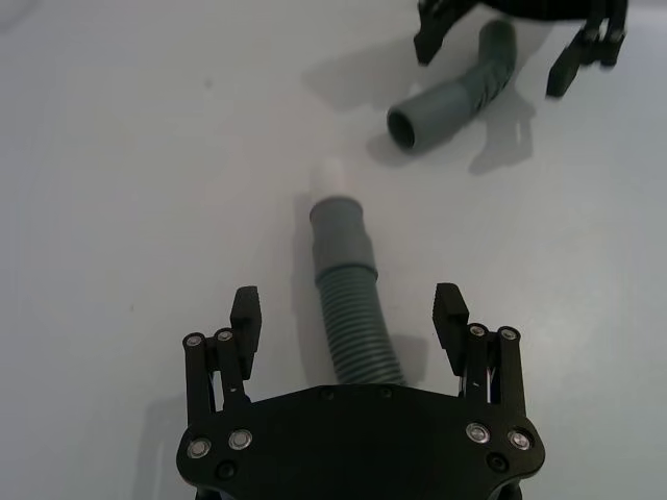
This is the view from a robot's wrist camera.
Q1. How much distance lies between the grey collar at x=339, y=224 and pixel x=96, y=107, point to point, in mm?
A1. Around 187 millimetres

Q2. Is pixel x=355, y=453 less than 50 millimetres from the camera? (Y/N)
A2. N

Q3. Say whether pixel x=663, y=263 sits closer to the lens than pixel x=395, y=444 does. (Y/N)
A3. N

Q4. Is pixel x=344, y=321 farther from the camera than pixel x=659, y=332? (Y/N)
A4. N

Q5. closest to cam between pixel x=115, y=296 and pixel x=96, y=107?
A5. Pixel x=115, y=296

Q6. what's the real distance pixel x=395, y=444 to pixel x=663, y=263
(in mm)
A6. Around 212 millimetres

Q7. the camera and the grey collar at x=339, y=224 less than 90 millimetres apart? (Y/N)
A7. N

